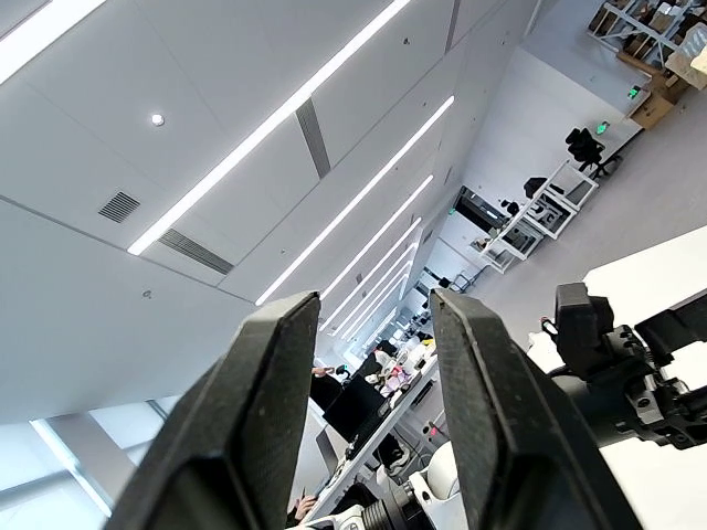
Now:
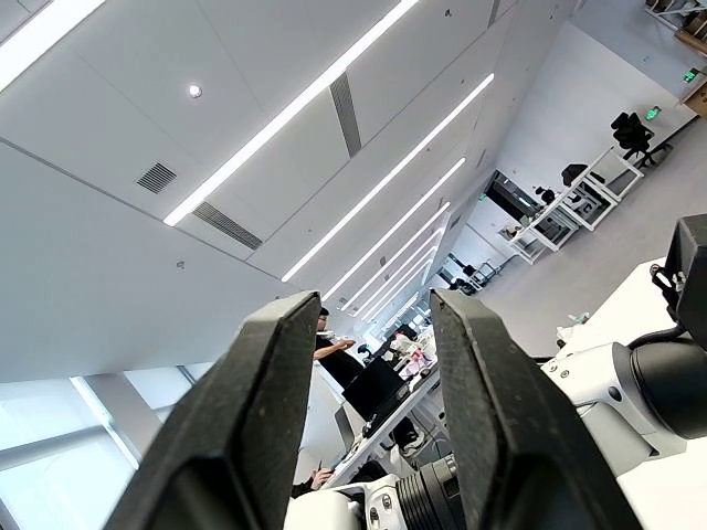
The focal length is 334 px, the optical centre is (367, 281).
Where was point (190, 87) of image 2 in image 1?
[153, 116]
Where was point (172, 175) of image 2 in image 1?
[136, 203]
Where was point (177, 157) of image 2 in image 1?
[140, 185]
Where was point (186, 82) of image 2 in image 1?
[149, 111]
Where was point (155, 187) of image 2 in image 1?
[117, 216]
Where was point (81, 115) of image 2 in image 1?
[38, 147]
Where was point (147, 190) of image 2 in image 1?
[109, 220]
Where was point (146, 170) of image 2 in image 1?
[108, 200]
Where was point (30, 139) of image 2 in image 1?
out of view
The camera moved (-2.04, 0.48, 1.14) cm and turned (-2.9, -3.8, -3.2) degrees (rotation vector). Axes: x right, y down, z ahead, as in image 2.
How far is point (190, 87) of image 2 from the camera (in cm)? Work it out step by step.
In image 1: (153, 116)
Lens distortion: small
Without the rotation = (153, 116) rotated by (2.9, 3.8, 3.2) degrees = (187, 90)
Parallax in x = 187 - 190 = -3 px, too small to triangulate
Depth by eye ~ 159.1 cm
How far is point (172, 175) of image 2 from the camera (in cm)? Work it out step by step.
In image 1: (136, 203)
Lens distortion: small
Without the rotation = (136, 203) rotated by (2.9, 3.8, 3.2) degrees = (169, 177)
Parallax in x = 169 - 172 = -3 px, too small to triangulate
Depth by eye ~ 183.0 cm
